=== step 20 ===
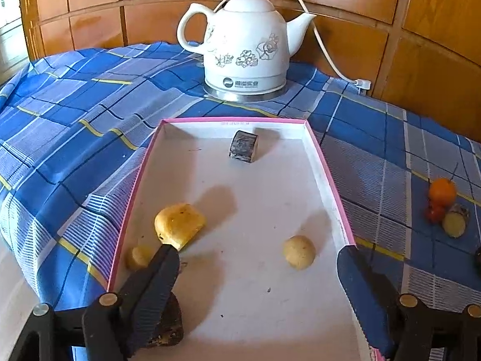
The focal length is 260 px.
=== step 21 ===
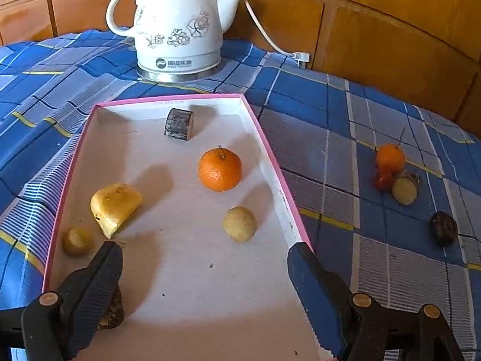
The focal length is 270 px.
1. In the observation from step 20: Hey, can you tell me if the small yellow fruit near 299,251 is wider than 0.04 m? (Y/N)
N.
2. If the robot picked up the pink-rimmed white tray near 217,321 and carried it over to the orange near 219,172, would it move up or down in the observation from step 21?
Up.
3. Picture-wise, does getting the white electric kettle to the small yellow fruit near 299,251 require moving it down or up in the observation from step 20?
Down.
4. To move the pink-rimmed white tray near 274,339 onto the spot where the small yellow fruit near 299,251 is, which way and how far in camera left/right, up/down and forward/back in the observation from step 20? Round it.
0.02 m to the right; 0.06 m up; 0.03 m forward.
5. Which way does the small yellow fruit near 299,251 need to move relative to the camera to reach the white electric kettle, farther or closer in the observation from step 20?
Farther.
